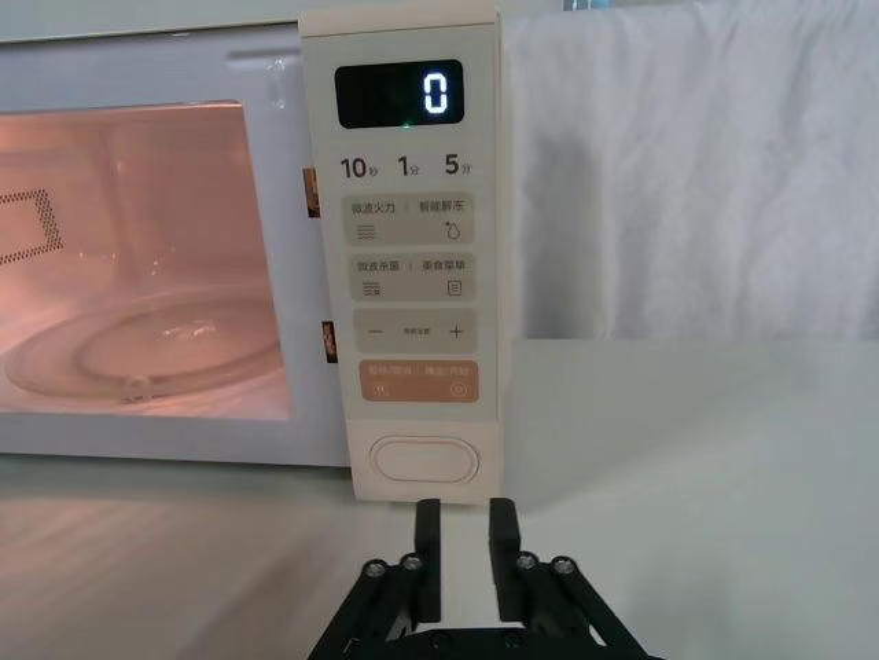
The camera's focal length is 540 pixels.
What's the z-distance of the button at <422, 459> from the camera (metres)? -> 0.285 metres
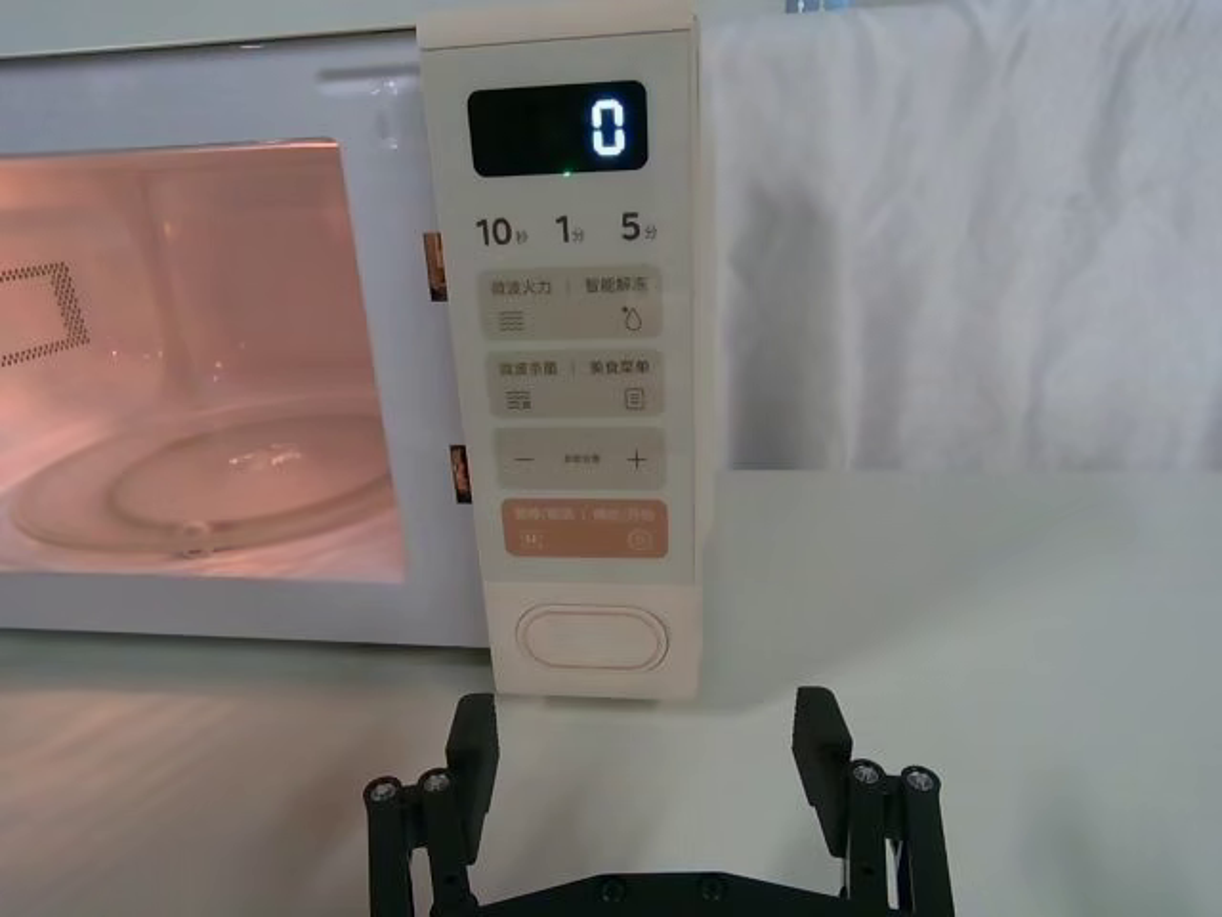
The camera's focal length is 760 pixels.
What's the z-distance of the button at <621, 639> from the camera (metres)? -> 0.284 metres
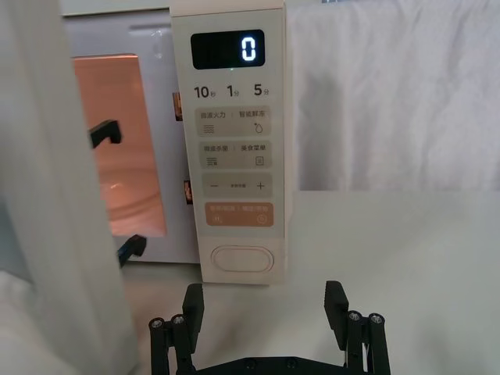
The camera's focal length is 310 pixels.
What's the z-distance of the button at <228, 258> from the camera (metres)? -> 0.285 metres
